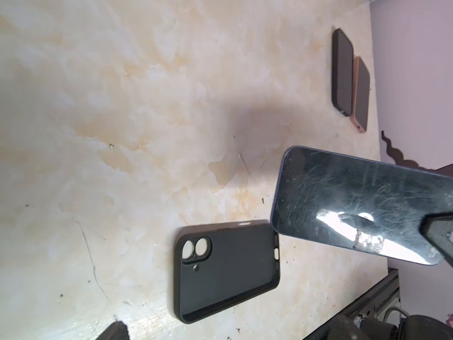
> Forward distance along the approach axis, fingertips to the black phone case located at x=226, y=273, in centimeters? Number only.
14.6
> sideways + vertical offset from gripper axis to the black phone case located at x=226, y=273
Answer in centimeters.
right by 0.1; down by 11.0
